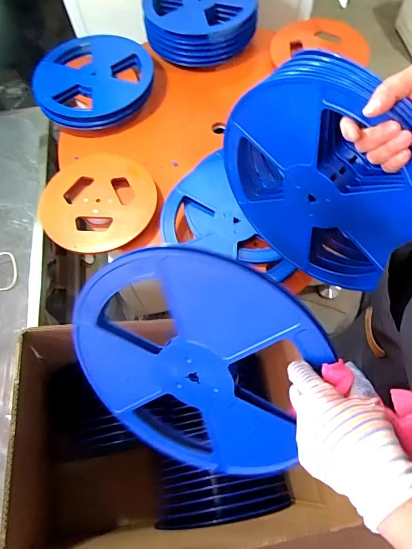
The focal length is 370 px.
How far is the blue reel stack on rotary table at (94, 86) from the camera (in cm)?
101.9
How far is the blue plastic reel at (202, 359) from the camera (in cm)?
43.6
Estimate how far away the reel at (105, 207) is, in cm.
87.2
